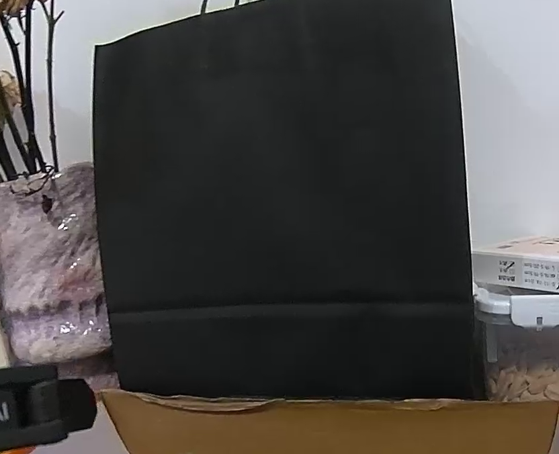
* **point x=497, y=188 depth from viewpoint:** 14.4 inches
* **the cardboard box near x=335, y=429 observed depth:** 11.2 inches
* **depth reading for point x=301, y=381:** 12.0 inches
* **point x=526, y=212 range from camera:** 14.2 inches
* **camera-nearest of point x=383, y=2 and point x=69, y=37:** point x=383, y=2
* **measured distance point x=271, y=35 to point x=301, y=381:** 8.6 inches
